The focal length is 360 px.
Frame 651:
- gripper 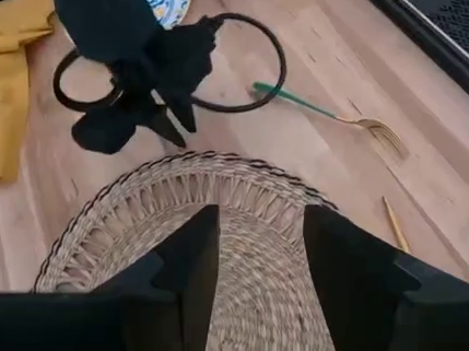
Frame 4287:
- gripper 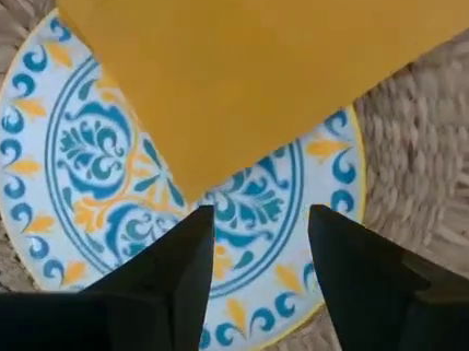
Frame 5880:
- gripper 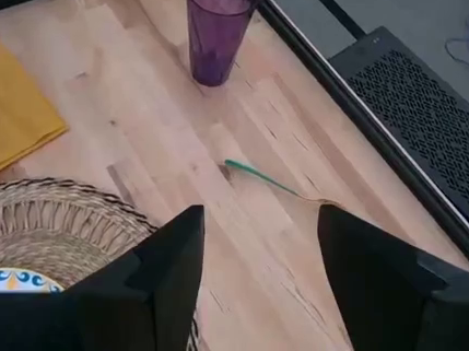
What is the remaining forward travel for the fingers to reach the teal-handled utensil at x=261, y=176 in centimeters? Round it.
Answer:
The teal-handled utensil at x=261, y=176: 36 cm.
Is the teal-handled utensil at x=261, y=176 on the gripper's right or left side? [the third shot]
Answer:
It's right for the teal-handled utensil at x=261, y=176.
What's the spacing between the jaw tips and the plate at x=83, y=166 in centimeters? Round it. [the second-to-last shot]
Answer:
13 cm from the fingertips.
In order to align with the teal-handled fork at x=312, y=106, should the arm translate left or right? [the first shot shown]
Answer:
Going by the photo, right.
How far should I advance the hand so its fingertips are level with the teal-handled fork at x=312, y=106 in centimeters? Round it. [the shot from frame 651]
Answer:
Roughly 34 cm ahead of the tips.
